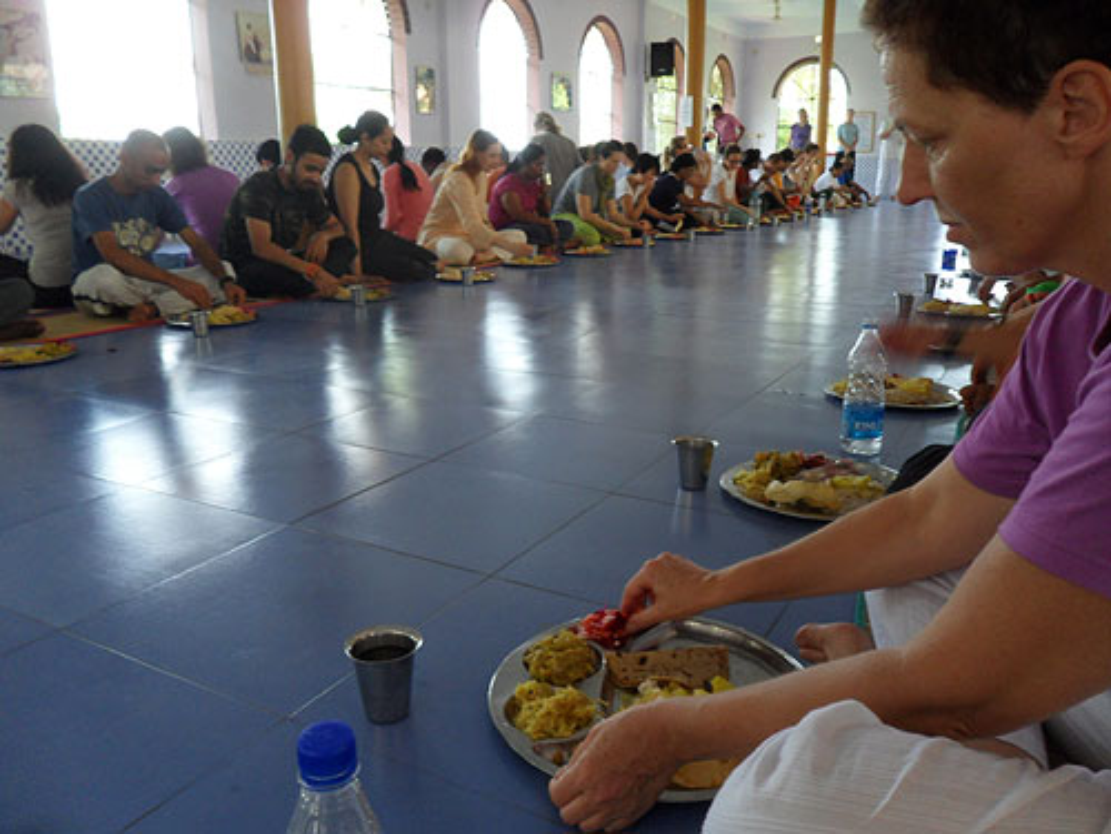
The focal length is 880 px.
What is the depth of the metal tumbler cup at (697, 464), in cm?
237.3
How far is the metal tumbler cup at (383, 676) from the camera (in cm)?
139.6
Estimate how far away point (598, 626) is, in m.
1.502
